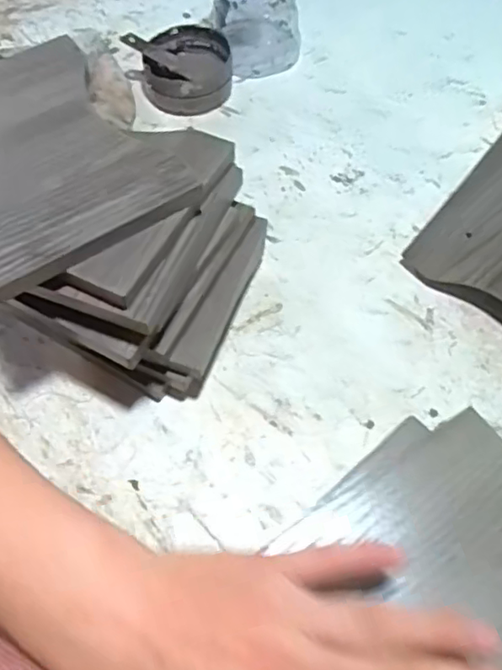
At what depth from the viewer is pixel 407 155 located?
595 mm

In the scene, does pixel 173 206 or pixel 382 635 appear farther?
pixel 173 206

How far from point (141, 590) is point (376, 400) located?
26.9 centimetres

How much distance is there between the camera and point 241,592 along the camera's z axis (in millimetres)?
239

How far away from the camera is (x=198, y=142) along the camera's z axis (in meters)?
0.406

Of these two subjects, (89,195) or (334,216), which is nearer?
(89,195)

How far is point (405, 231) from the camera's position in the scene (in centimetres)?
54.6

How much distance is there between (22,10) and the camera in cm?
72.1

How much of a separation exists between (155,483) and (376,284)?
9.55 inches

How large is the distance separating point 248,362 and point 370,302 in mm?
116

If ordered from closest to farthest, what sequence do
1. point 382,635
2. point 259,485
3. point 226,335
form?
point 382,635 < point 259,485 < point 226,335

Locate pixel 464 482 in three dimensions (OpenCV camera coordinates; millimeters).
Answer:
(104, 72, 304)

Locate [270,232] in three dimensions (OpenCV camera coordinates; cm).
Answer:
(1.7, -9.1, 53.6)

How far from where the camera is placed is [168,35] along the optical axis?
633mm

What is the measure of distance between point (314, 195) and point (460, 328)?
182 millimetres

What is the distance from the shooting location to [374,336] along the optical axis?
48.8cm

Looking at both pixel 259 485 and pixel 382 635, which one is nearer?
pixel 382 635

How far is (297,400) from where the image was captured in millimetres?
460

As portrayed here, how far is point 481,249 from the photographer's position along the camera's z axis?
48.5cm

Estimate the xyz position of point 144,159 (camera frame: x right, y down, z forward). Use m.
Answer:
(-0.070, -0.116, 0.394)

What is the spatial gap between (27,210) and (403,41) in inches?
20.49

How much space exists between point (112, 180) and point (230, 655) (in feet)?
0.922

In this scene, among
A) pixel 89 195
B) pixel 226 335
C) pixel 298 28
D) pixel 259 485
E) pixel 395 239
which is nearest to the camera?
pixel 89 195
